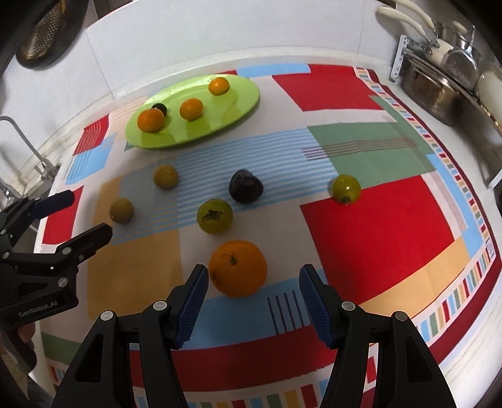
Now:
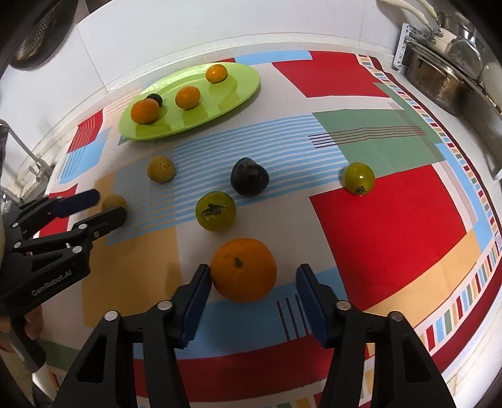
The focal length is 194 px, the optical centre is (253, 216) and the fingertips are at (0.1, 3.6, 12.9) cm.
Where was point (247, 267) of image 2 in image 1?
[241, 266]
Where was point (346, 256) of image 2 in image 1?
[333, 259]
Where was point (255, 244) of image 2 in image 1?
[248, 245]
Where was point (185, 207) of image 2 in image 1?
[188, 212]
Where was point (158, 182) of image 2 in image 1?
[162, 188]
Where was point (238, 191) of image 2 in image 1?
[235, 199]
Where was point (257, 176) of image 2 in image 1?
[252, 186]
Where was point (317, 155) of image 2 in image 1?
[309, 167]
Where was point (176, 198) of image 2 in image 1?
[179, 204]
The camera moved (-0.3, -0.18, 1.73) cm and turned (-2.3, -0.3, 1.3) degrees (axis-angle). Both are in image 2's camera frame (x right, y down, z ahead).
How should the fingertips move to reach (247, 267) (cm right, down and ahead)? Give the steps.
Same point in image 1: (241, 266)
Lens distortion: small
Corrected for the turn = (241, 266) rotated by (2.3, 0.3, -1.3) degrees = (243, 258)
Parallax in y = 258 - 267 = -9 px, too small to triangulate
Depth: about 9.9 cm
Right of the camera = (x - centre x) * depth / focal length = (247 - 253) * 9.9 / 194 = -0.3 cm
Down from the camera = (y - centre y) * depth / focal length = (267 - 216) * 9.9 / 194 = 2.6 cm
From the fingertips = (right, down, depth) - fingertips = (-0.3, 2.6, 9.9) - (0.1, 3.6, 12.9) = (-0.4, -1.0, -3.0) cm
Would the fingertips close on that exact spot? maybe
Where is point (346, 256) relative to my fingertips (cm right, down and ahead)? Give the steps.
Same point in image 1: (333, 259)
Lens distortion: too large to triangulate
Depth: about 12.9 cm
Right of the camera: about 6.9 cm
Down from the camera: about 3.0 cm
From the fingertips = (right, down, depth) - fingertips = (6.9, 3.0, 12.9) - (0.1, 3.6, 12.9) = (6.8, -0.6, 0.0) cm
Would the fingertips close on that exact spot? no
